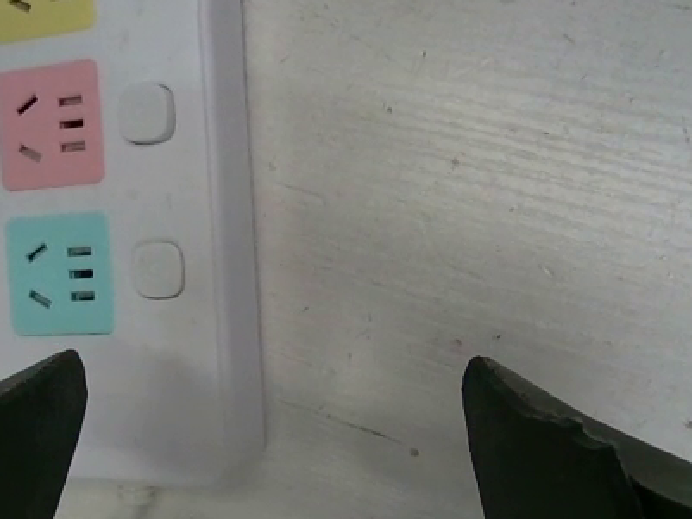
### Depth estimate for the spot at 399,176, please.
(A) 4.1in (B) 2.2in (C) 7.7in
C

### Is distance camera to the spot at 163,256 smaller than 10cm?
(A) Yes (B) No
B

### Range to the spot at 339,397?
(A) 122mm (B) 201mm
B

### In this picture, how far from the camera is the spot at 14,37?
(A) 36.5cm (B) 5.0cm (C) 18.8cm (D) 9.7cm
C

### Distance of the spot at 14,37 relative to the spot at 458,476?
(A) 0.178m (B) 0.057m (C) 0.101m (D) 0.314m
A

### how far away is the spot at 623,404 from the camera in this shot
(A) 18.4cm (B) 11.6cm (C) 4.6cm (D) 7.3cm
A

